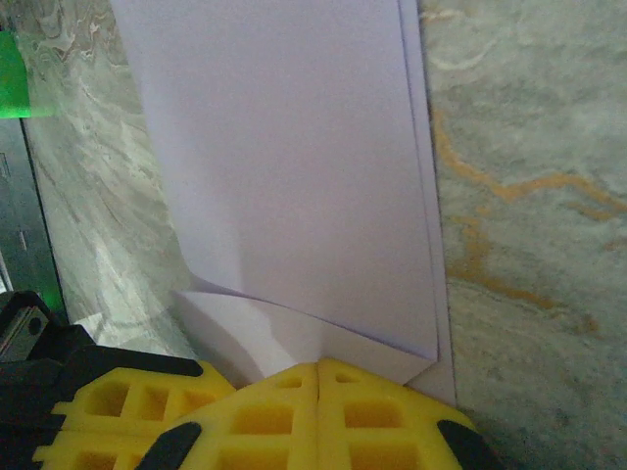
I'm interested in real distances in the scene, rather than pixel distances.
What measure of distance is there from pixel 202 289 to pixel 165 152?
48 mm

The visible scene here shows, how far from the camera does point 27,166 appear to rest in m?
0.336

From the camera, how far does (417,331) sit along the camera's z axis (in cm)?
6.9

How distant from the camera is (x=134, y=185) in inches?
6.29

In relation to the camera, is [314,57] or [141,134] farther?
[141,134]

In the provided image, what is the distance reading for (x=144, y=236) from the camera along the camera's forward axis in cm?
16.8

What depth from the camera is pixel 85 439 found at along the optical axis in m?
0.099

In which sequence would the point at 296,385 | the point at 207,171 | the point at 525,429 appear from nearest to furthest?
the point at 525,429
the point at 296,385
the point at 207,171

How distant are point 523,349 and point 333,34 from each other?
0.193 feet

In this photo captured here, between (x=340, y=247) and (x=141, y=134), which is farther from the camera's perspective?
(x=141, y=134)

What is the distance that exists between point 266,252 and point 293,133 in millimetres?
33

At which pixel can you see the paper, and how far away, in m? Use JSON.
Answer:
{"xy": [294, 175], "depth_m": 0.081}

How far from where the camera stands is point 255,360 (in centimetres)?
11.9

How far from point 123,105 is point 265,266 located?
9.5 cm

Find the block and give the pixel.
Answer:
(11,72)

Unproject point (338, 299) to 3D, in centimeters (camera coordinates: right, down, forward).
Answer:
(0.5, 1.4, 8.2)

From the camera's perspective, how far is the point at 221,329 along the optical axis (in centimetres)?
13.0

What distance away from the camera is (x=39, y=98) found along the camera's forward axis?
0.249 meters

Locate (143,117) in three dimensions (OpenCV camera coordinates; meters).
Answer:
(-0.060, -0.041, 0.134)
